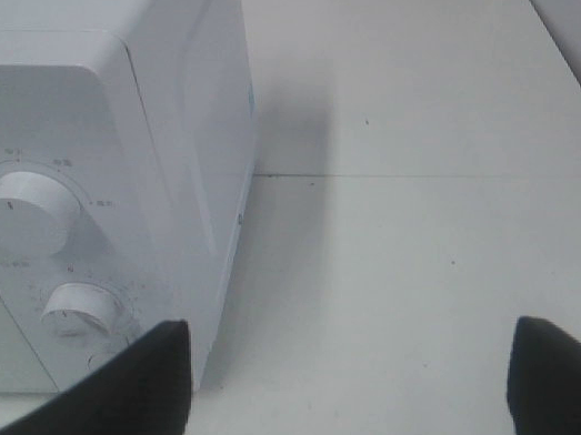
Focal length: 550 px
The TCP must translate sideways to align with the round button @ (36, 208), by 0.13 m to the left.
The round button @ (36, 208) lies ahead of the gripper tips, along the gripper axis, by 0.13 m.
